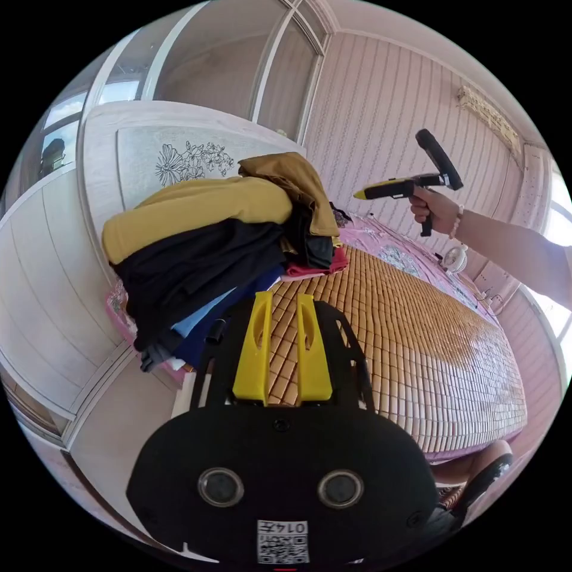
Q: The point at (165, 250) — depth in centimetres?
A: About 23.3 centimeters.
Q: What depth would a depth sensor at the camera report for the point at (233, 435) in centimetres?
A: About 4.0 centimeters.
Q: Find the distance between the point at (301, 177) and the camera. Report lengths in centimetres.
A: About 41.9 centimeters.
